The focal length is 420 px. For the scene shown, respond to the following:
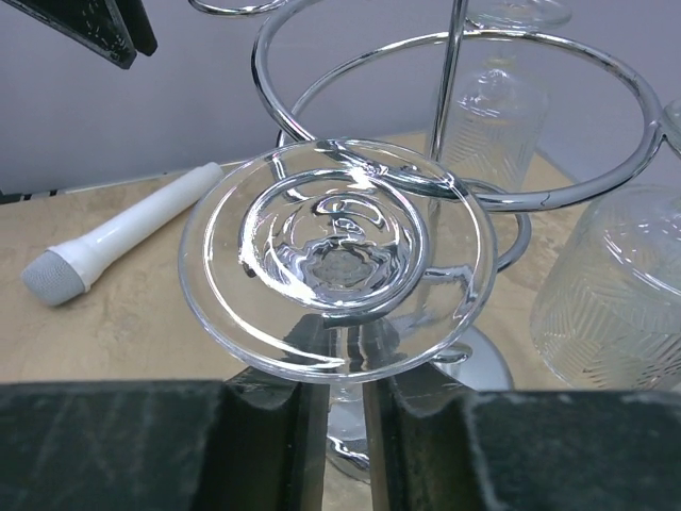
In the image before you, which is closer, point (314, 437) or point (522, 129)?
point (314, 437)

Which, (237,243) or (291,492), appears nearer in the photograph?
(291,492)

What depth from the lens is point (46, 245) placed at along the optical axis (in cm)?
43.6

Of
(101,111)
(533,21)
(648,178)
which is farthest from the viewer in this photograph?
(101,111)

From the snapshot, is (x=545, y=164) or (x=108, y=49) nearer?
(x=108, y=49)

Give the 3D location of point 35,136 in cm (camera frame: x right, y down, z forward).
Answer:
(-38.3, -15.3, 50.5)

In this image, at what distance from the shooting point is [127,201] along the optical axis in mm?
491

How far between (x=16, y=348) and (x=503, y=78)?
0.421 meters

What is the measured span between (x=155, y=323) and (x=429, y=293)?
0.335 metres

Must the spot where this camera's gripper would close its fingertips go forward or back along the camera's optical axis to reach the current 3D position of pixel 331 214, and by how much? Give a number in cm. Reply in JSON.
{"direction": "back", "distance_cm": 4.4}

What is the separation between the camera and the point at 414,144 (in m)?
0.587

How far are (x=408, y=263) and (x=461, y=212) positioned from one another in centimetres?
2.1

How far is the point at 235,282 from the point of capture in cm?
8.9

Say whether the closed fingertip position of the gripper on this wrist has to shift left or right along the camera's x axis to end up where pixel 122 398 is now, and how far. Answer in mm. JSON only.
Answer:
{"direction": "left", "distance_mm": 17}

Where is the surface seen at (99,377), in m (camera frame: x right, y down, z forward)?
(-0.198, 0.091, 0.329)

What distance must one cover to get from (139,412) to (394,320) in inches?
2.35

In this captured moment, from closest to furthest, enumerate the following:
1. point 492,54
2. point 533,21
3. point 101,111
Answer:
1. point 533,21
2. point 492,54
3. point 101,111

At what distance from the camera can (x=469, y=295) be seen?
0.302ft

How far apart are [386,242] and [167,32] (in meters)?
0.505

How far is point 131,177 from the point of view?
22.08 inches

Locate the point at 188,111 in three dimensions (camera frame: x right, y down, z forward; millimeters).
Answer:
(-209, -197, 543)

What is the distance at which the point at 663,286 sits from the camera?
14.0 centimetres

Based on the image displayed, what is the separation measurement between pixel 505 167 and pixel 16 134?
22.11 inches

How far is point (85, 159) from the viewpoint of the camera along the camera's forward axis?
1.767 feet

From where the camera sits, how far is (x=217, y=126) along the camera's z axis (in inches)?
22.32

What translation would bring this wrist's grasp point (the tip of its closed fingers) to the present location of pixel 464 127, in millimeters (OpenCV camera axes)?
(68, -95, 90)

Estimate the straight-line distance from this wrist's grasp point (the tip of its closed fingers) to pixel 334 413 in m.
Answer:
0.163
